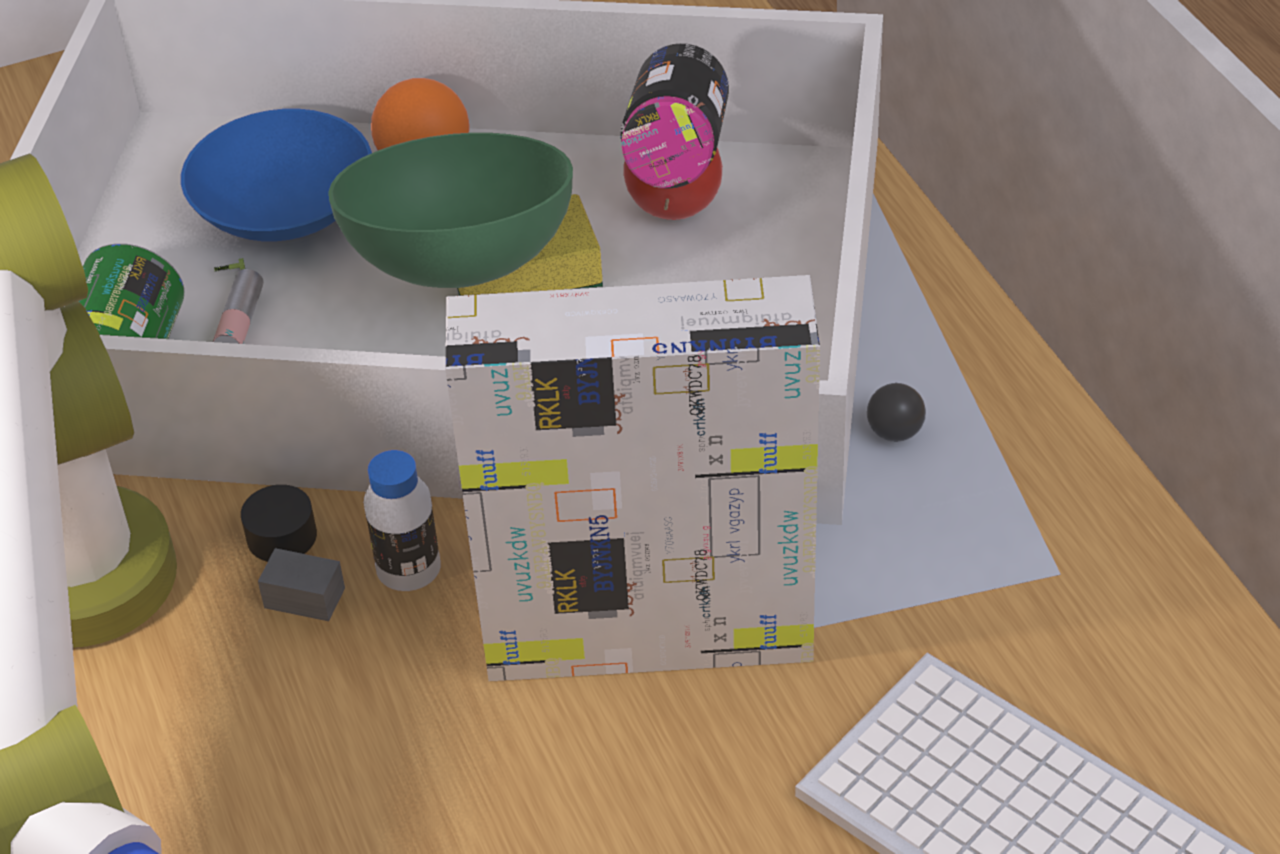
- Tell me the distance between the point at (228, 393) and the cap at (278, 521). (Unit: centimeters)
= 9
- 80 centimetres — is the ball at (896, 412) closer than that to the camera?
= No.
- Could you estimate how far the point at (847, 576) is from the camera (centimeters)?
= 149
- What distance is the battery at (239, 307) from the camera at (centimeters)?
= 166
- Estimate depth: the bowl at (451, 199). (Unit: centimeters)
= 168
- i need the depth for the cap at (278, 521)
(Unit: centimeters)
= 151
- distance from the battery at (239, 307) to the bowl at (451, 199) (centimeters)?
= 17
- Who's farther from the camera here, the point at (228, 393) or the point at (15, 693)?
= point at (228, 393)
